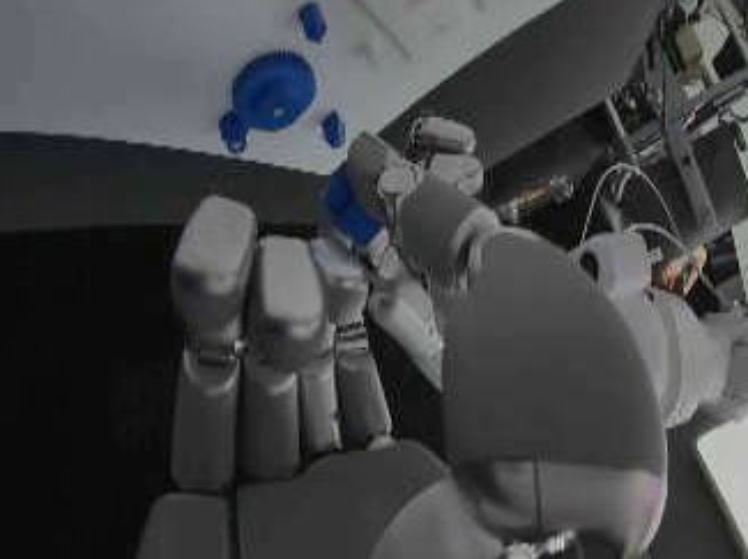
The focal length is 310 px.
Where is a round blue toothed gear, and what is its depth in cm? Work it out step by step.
Location: (275, 88)
Endpoints: (242, 122), (304, 60)
Apparent size = √((304 − 242)² + (122 − 60)²) = 88 px
True size ≈ 5.6 cm
Depth = focal length × true size ÷ apparent size = 310 × 5.6 ÷ 88 = 19.7 cm
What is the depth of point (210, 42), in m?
0.14
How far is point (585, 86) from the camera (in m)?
0.44
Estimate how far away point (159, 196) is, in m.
0.25
